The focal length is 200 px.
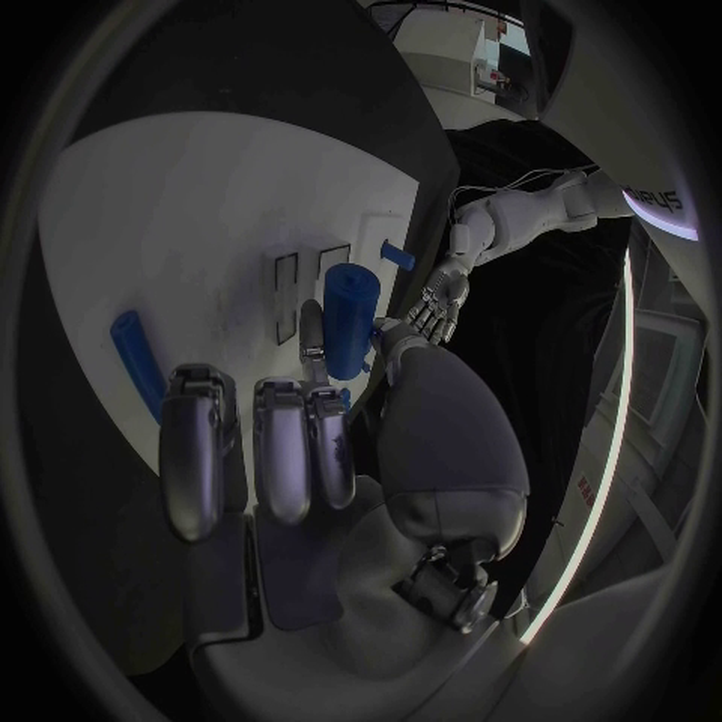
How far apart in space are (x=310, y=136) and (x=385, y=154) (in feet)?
0.367

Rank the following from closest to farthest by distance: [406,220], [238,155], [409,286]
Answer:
[238,155]
[406,220]
[409,286]

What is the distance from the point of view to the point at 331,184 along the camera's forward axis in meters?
0.135

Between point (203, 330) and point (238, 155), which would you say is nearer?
point (238, 155)

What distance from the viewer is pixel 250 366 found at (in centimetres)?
14.4

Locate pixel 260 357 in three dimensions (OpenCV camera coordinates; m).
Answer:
(-0.074, -0.002, 0.150)

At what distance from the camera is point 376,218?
0.204m

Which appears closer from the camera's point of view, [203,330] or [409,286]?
[203,330]

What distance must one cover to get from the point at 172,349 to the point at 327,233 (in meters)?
0.132

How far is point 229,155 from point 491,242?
0.471 meters

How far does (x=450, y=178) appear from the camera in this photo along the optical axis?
430 mm

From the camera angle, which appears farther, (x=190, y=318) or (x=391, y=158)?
(x=391, y=158)

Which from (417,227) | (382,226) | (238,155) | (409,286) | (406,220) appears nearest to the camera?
(238,155)

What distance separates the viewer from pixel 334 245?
170 millimetres

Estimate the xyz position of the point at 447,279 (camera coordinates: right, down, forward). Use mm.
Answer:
(186, -131, 373)

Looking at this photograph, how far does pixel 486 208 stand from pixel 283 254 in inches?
17.45

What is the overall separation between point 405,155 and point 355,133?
0.382 feet

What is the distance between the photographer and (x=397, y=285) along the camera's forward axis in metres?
0.397

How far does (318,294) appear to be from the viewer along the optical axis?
15.8 cm

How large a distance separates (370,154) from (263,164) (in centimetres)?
11.7

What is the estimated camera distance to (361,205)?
0.178m

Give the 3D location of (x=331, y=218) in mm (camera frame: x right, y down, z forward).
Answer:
(-20, -94, 152)

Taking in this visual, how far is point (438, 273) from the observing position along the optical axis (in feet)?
1.237
